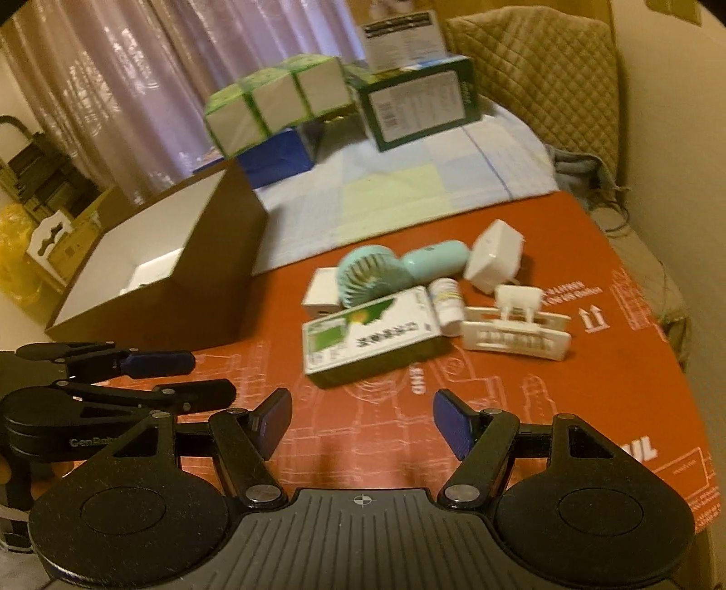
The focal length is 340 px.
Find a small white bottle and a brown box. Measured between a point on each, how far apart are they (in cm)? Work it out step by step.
Small white bottle: pixel (447, 302), depth ≈ 26.1 cm
Brown box: pixel (150, 291), depth ≈ 27.3 cm
Gap across the image ≈ 26.5 cm
Depth gap = 27.3 − 26.1 = 1.2 cm
Straight-line distance = √(gap across the image² + depth gap²) = √(26.5² + 1.2²) = 26.5 cm
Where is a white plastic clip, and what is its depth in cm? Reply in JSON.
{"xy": [517, 331], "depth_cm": 21.6}
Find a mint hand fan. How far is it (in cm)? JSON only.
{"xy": [390, 272], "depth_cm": 27.8}
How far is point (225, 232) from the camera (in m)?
0.356
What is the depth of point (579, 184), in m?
0.630
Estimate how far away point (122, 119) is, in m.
1.144
